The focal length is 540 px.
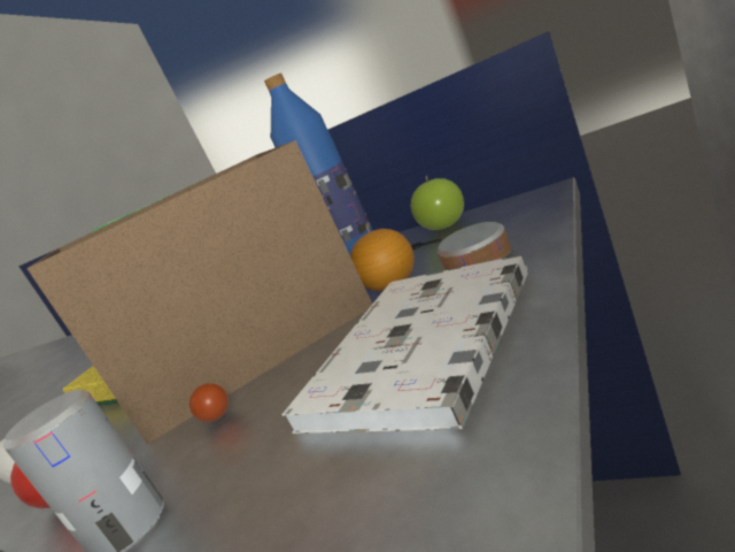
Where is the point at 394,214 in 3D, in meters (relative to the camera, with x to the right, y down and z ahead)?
(0.062, -0.141, 1.233)

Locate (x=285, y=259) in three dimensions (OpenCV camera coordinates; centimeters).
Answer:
(-9.5, -1.9, 61.8)

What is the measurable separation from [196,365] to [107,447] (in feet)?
0.600

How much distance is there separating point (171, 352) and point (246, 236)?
0.149 metres

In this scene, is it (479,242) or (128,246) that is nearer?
(128,246)

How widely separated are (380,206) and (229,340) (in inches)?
27.49

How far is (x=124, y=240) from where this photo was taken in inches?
21.57

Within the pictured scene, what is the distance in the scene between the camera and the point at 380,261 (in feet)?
2.142

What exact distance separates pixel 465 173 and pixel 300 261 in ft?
2.036

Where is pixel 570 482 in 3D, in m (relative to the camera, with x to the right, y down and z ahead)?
(0.114, 0.116, 0.303)

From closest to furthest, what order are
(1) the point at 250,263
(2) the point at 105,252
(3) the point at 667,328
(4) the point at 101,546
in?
(4) the point at 101,546, (2) the point at 105,252, (1) the point at 250,263, (3) the point at 667,328

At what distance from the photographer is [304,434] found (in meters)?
0.467

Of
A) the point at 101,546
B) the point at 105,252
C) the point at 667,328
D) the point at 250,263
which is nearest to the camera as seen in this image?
the point at 101,546

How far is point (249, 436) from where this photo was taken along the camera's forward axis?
504 mm

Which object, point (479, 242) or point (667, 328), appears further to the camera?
point (667, 328)

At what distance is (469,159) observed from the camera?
112.2 cm

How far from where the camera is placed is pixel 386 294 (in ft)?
2.050

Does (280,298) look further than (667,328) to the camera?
No

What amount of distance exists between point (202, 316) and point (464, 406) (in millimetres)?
324

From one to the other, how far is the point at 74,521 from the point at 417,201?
1.923ft

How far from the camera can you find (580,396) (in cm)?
37.2

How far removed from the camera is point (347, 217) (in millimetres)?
847

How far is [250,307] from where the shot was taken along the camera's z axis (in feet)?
1.998
